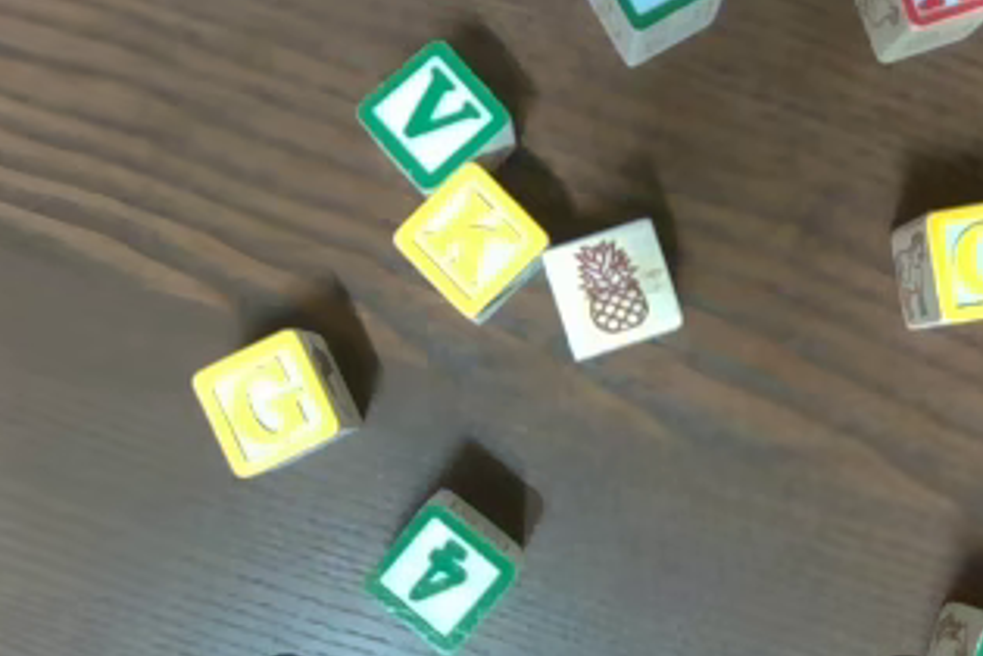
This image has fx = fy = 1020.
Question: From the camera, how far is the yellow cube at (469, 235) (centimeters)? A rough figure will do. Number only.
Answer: 26

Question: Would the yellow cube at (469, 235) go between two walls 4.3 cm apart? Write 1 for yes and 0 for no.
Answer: 1

